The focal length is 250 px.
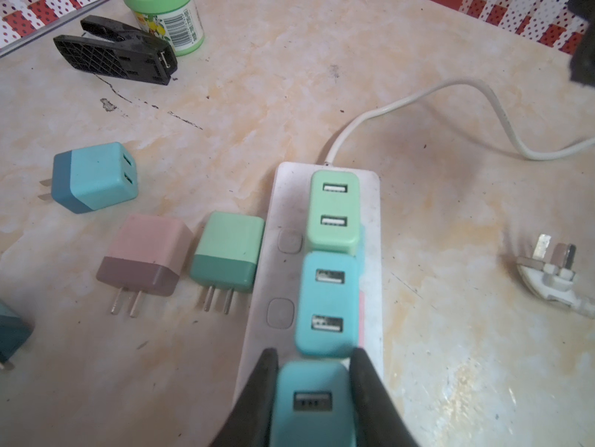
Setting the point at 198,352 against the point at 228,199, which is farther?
the point at 228,199

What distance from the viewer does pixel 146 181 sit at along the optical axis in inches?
8.74

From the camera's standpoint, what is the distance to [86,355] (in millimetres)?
169

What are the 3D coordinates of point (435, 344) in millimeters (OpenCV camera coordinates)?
(93, 76, 163)

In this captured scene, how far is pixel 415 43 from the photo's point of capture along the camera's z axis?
0.965 ft

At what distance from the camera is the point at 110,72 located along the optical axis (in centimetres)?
27.2

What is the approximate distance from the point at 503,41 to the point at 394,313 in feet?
1.160

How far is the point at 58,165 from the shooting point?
0.197 metres

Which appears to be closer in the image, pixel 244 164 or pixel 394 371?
pixel 394 371

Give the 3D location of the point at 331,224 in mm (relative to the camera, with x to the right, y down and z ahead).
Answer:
(17, 0, 118)

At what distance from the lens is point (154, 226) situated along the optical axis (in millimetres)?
176

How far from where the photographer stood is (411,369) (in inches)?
6.21

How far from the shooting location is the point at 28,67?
0.938ft

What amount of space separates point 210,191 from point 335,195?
131mm

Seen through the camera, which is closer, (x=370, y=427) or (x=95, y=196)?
(x=370, y=427)

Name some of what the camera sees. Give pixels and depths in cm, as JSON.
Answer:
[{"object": "teal plug", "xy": [312, 402], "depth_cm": 8.0}, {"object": "seated adapters", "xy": [327, 301], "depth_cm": 10.3}, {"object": "power strip", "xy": [283, 201], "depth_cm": 17.6}]

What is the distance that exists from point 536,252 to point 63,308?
1.087 feet

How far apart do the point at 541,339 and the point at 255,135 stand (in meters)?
0.268
